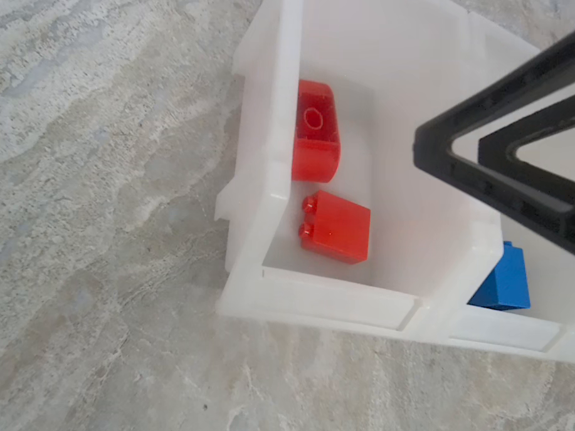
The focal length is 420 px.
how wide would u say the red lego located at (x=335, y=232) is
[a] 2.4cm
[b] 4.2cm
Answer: b
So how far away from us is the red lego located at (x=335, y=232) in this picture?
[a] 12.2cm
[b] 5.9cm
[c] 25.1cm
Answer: c
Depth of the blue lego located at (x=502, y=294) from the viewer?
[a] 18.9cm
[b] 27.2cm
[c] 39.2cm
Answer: b
